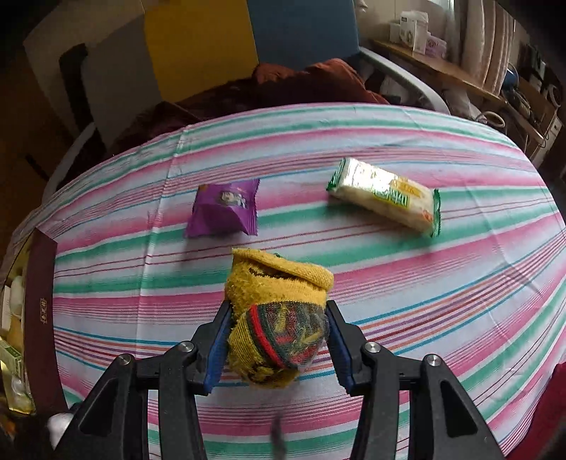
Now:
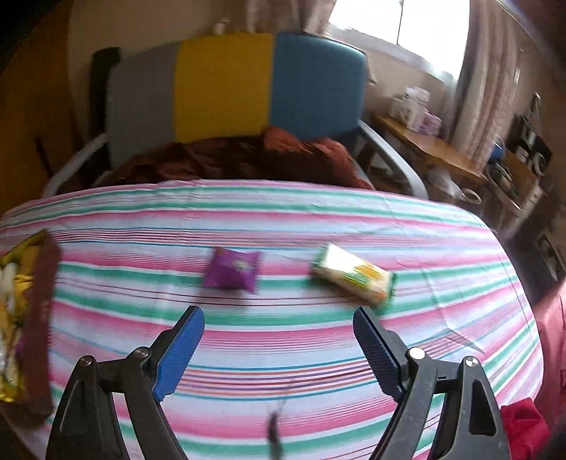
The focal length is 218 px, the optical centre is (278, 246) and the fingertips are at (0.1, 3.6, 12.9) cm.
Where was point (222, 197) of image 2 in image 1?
[209, 135]
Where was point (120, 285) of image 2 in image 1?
[106, 261]
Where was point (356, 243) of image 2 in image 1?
[379, 157]
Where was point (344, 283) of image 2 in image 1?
[376, 205]
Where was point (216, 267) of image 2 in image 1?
[202, 208]
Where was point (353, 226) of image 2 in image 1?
[373, 140]
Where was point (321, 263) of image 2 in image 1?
[340, 183]
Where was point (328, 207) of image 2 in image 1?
[338, 121]
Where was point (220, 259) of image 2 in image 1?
[205, 197]
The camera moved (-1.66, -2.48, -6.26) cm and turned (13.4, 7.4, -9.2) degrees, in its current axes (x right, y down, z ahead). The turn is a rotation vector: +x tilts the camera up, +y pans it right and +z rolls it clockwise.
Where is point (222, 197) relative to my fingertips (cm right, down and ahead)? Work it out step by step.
Same point in image 1: (209, 135)
Lens distortion: too large to triangulate
Estimated depth ~ 33.5 cm
Right of the camera ~ -8.9 cm
Down from the camera ~ -7.8 cm
Offset = (right, down, depth) - fingertips = (-8.9, -7.8, 33.5) - (0.1, 3.6, 12.9) = (-9.0, -11.4, 20.6) cm
Between the fingers? no
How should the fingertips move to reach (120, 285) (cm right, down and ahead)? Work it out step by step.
Same point in image 1: (106, 261)
Lens distortion: too large to triangulate
Estimated depth ~ 21.3 cm
Right of the camera ~ -19.4 cm
Down from the camera ~ 4.8 cm
Offset = (right, down, depth) - fingertips = (-19.4, 4.8, 21.3) - (0.1, 3.6, 12.9) = (-19.5, 1.2, 8.4) cm
Between the fingers? no
